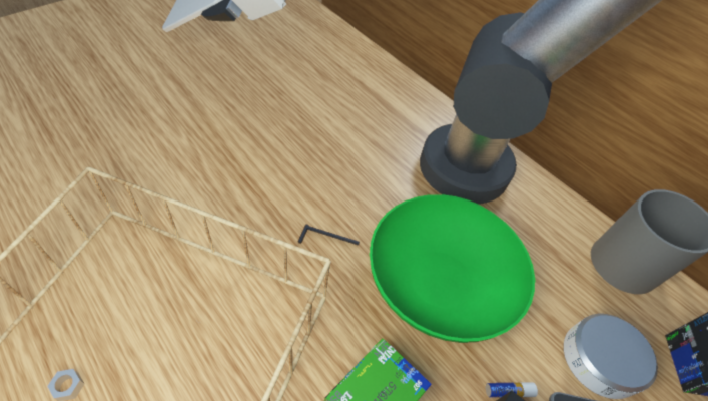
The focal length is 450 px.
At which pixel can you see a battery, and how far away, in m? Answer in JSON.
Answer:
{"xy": [506, 387], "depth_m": 0.469}

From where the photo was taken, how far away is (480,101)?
513mm

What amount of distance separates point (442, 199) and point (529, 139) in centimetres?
49.7

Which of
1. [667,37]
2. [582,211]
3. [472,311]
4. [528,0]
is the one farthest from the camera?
[528,0]

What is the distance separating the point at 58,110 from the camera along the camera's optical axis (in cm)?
65.8

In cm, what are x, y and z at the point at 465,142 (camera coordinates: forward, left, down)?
(58.8, -14.3, -7.4)

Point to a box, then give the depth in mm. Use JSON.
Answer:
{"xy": [374, 397], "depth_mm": 402}

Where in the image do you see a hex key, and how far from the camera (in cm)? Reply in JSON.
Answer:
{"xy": [324, 233], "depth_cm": 57.1}

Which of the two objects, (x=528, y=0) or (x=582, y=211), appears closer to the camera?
(x=582, y=211)

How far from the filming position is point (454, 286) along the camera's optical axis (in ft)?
1.79

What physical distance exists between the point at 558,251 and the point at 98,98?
0.71m

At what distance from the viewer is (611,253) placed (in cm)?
56.1

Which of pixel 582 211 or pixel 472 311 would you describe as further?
pixel 582 211

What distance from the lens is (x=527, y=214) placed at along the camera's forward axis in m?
0.63

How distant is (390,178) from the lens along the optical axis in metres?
0.65

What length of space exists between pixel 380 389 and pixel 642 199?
1.228 feet

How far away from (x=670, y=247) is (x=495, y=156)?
214mm

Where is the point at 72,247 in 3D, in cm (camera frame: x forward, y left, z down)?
(52.4, 34.3, 5.7)

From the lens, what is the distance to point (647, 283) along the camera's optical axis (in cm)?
55.0

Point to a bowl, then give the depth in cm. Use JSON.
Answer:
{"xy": [452, 269], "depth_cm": 56.1}

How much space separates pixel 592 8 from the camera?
1.386 ft
